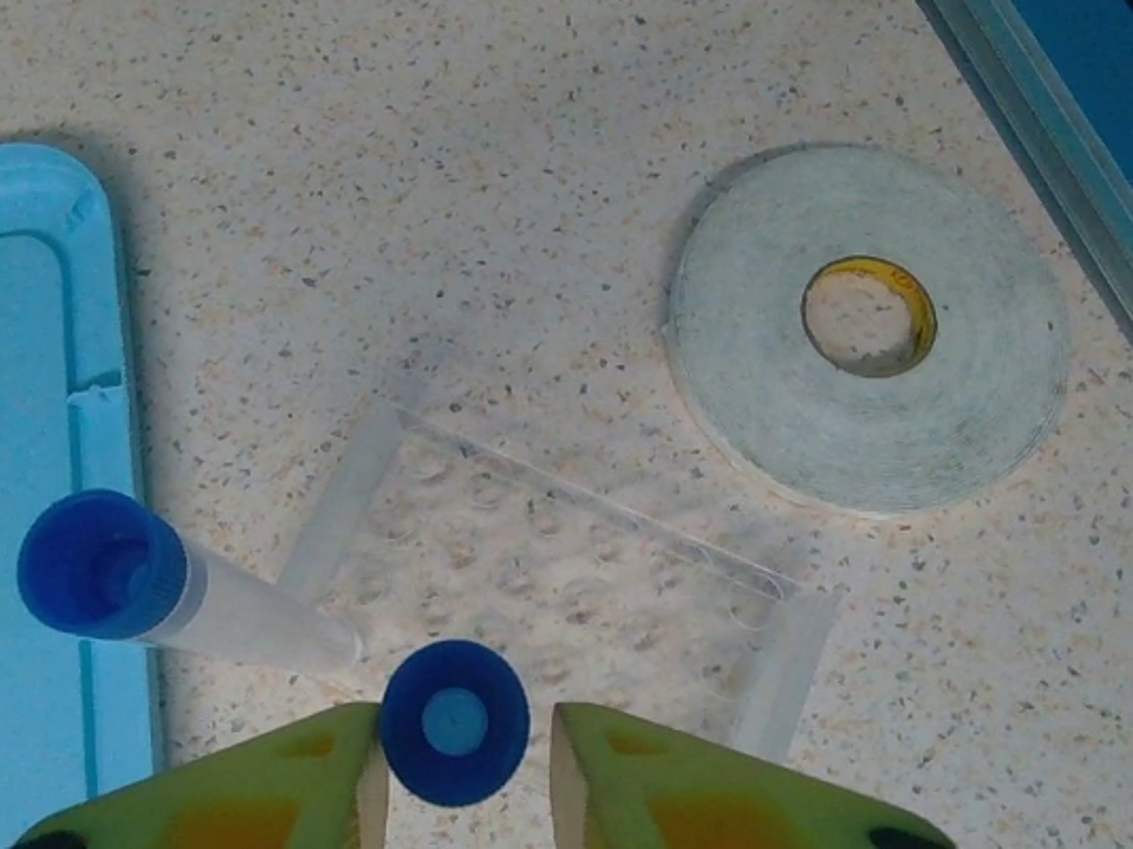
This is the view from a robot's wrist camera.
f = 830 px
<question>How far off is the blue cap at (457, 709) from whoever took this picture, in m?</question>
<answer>0.08 m</answer>
